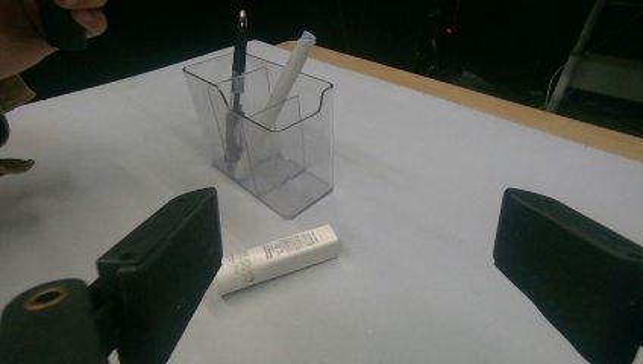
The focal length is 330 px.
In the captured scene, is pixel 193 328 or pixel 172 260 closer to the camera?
pixel 172 260

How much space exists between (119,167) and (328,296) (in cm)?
26.7

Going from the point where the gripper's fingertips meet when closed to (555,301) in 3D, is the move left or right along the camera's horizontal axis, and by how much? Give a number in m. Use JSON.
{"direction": "right", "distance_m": 0.042}

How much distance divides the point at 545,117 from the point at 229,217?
0.426 meters

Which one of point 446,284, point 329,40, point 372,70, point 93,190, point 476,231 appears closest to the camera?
point 446,284

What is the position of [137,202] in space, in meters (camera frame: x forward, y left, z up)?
(0.302, 0.169, -0.018)

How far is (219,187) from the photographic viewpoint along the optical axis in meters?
0.316

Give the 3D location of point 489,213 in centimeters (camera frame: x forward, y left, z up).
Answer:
(27.8, -14.2, -2.5)

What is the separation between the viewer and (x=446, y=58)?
6.497ft

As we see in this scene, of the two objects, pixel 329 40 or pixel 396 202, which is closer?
pixel 396 202

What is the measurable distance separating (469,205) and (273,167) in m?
0.172

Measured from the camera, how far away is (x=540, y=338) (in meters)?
0.195

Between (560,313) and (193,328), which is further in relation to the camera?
(193,328)

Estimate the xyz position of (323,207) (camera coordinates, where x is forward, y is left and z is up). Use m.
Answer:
(0.291, -0.003, -0.021)

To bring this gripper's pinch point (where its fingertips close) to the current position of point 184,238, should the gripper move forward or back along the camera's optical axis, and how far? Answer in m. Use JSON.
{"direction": "back", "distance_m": 0.041}

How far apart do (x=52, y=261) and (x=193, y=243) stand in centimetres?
25.3

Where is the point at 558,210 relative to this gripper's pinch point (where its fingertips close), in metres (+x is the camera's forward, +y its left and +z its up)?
(-0.039, -0.045, 0.002)

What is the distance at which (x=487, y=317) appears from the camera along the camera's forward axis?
20.7cm

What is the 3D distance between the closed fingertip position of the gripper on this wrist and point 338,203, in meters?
0.181

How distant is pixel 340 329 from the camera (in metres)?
0.204

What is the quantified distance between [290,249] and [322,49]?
1.830 feet

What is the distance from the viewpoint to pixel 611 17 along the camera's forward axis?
1.303 m

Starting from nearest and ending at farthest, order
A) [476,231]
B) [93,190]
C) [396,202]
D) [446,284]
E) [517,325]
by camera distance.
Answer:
[517,325] → [446,284] → [476,231] → [396,202] → [93,190]

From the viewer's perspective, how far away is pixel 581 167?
32.1 cm

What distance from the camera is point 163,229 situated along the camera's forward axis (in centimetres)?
6.9

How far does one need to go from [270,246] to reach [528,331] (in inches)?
6.73

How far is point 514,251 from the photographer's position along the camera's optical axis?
0.264ft
